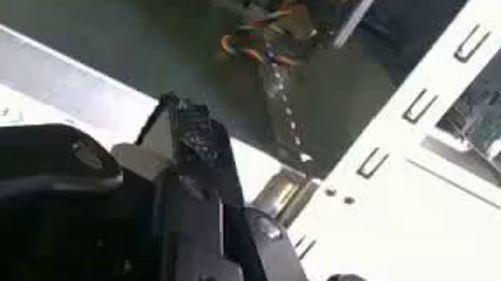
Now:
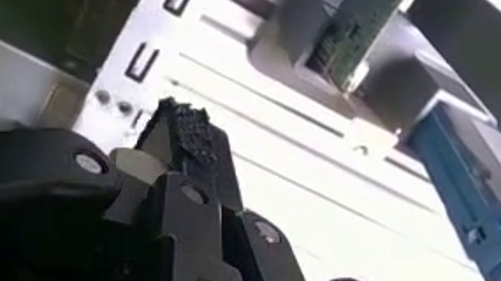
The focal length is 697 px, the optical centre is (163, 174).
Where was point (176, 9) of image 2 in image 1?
[413, 119]
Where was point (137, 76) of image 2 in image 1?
[366, 174]
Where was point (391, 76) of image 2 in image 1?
out of view
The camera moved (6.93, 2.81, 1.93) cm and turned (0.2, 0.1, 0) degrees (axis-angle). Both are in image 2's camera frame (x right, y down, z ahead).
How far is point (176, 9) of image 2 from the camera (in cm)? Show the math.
Match in image 1: (413, 119)
Lens distortion: small
With the camera's turn undone = (413, 119) rotated by (-0.2, -0.1, 0) degrees = (412, 121)
Disparity in x = 412 - 176 = 236 px
Pixels from centre = 412 - 163 = 249 px
Depth = (focal length * move right - pixels from centre * move ahead) / disparity = (697 * 6.93 - 249 * 1.93) / 236 = (4830.21 - 480.57) / 236 = 4349.64 / 236 = 18.4 cm
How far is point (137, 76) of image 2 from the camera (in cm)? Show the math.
Match in image 1: (366, 174)
Lens distortion: small
With the camera's turn undone = (366, 174) rotated by (-0.2, -0.1, 0) degrees = (365, 176)
Disparity in x = 365 - 137 = 228 px
Pixels from centre = 365 - 163 = 202 px
Depth = (focal length * move right - pixels from centre * move ahead) / disparity = (697 * 6.93 - 202 * 1.93) / 228 = (4830.21 - 389.86) / 228 = 4440.35 / 228 = 19.5 cm
